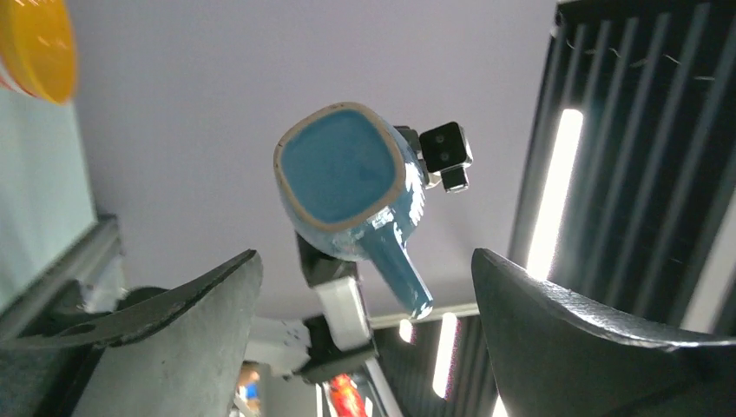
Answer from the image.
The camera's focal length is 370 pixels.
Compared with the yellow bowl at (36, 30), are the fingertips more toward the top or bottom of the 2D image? Bottom.
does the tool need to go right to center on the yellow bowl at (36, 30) No.
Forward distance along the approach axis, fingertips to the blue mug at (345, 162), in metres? 0.029 m.
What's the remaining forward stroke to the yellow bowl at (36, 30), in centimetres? 26.7 cm.
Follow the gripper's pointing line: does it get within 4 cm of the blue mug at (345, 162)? Yes.
